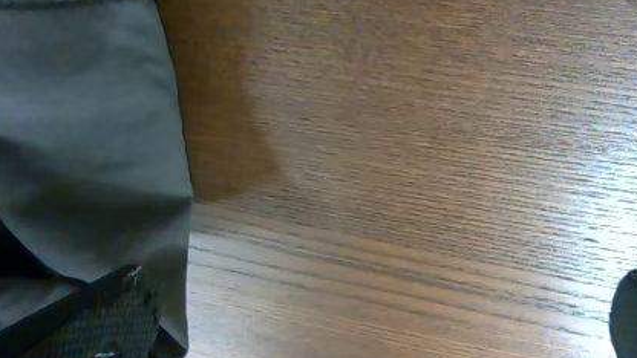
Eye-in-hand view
the grey garment seen at [45, 196] lateral side relative to the gripper	left
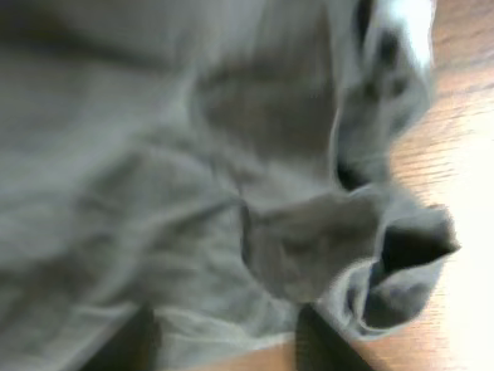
the grey-olive garment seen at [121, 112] lateral side relative to the gripper	left
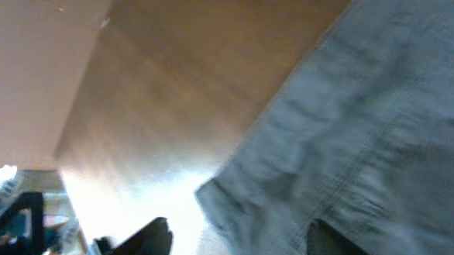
the cloth seen at [361, 155] lateral side relative to the gripper	right
